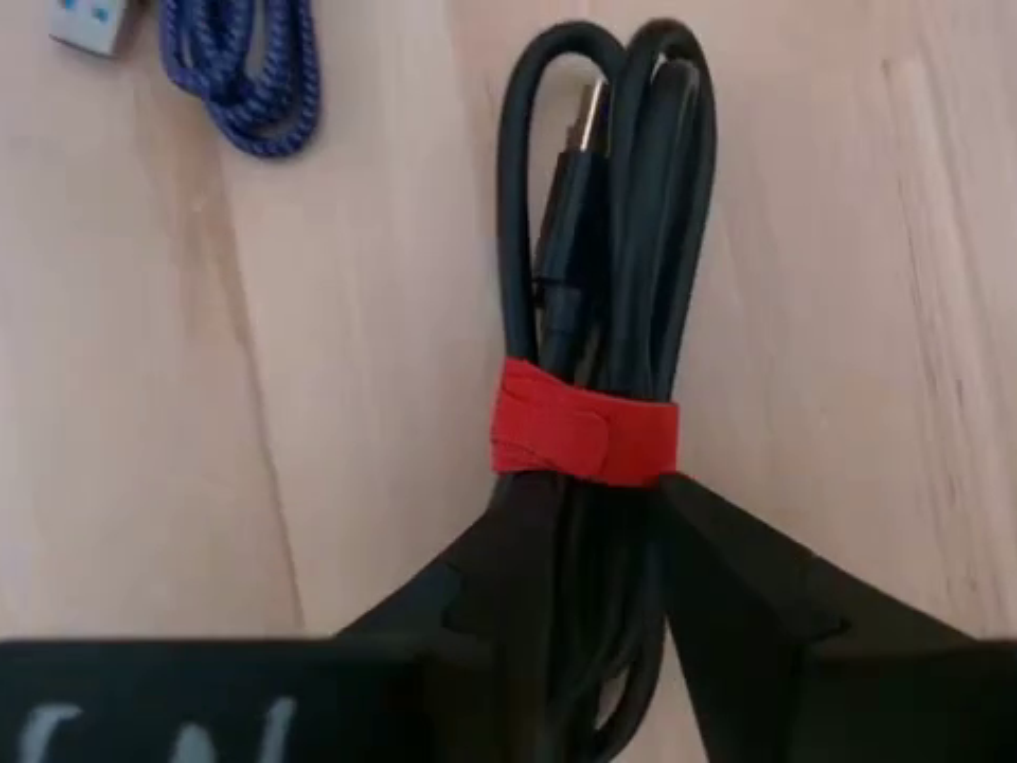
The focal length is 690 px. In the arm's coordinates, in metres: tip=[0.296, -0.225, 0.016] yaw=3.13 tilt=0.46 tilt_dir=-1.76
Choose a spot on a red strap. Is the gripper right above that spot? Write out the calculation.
Red strap: at (583, 433)
Spot straight below the gripper: (608, 507)
Gap right in the picture ≈ -0.005 m
Gap up in the picture ≈ 0.012 m
Picture right, in the arm's axes = (cos(yaw), sin(yaw)) = (cos(3.13), sin(3.13)) = (-1.000, 0.012)
Picture up, in the arm's axes = (-sin(yaw), cos(yaw)) = (-0.012, -1.000)
Move = gap right × picture right + gap up × picture up = -0.005 × (-1.000, 0.012) + 0.012 × (-0.012, -1.000) = (0.005, -0.012) m
New position = tip + move = (0.296, -0.225) + (0.005, -0.012) = (0.301, -0.237) m
Distance to move = √(0.005² + (-0.012)²) = 0.013 m
Lined up (within 0.02 m)? 0.013 < 0.02, so yes
